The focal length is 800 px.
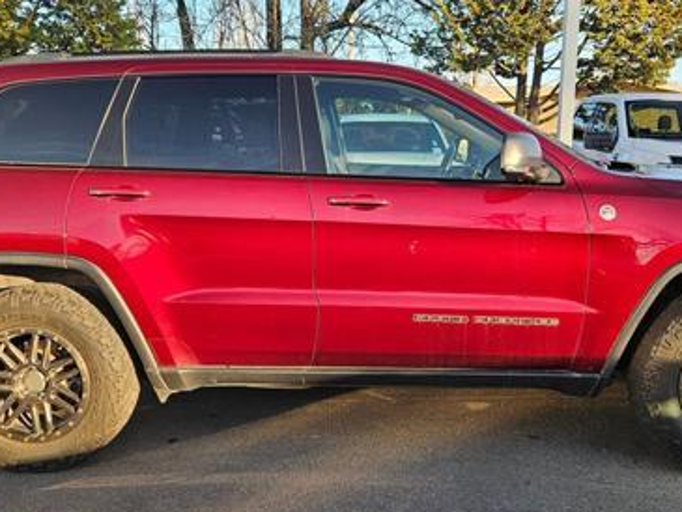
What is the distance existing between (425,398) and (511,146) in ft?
6.27

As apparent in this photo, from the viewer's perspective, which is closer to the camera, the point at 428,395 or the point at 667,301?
the point at 667,301

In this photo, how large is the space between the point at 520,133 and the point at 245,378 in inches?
66.2

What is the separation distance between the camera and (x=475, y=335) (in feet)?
11.8

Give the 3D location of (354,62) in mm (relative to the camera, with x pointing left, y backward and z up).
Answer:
(-63, -3791, 911)

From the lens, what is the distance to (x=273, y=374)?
375cm

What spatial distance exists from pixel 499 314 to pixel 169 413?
2079 millimetres

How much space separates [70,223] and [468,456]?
2163 mm

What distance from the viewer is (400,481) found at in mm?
3608

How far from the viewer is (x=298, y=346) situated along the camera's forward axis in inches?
145

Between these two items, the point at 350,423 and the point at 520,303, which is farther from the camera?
the point at 350,423

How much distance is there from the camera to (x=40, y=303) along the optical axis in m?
3.70

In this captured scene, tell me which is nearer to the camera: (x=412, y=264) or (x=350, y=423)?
(x=412, y=264)

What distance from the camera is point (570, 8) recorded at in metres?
10.8

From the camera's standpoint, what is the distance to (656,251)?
3.50 m

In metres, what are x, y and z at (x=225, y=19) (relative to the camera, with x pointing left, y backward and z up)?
(2.03, -14.23, 4.16)

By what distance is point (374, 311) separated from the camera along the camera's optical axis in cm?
360

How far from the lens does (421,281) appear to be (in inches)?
140

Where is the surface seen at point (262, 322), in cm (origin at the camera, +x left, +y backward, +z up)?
(36, -366, -30)

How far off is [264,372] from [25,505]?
116cm

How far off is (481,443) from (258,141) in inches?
73.5
